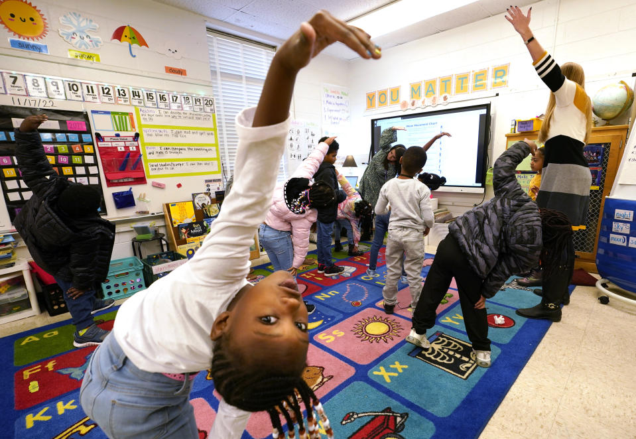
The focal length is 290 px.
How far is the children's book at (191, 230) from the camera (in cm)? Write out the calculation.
Edges: (178, 231), (208, 227)
Real span ≈ 35.5 cm
Apparent span = √((208 − 178)² + (231 − 227)²) = 30 px
Depth = focal length × real span / apparent span = 290 × 35.5 / 30 = 343.2 cm
